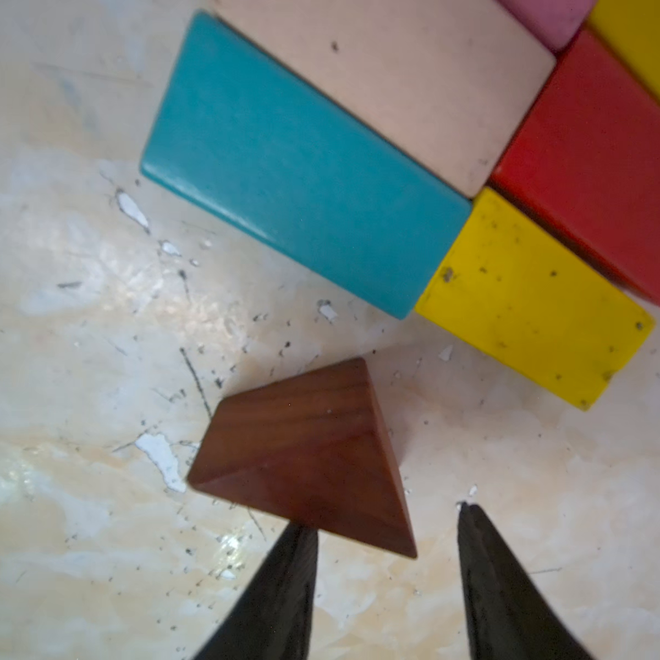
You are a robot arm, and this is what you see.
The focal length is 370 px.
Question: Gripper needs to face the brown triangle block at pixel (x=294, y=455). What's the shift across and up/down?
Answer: left: 0.020 meters and up: 0.029 meters

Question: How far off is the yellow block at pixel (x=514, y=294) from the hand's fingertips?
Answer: 0.064 meters

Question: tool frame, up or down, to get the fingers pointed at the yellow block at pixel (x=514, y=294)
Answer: up

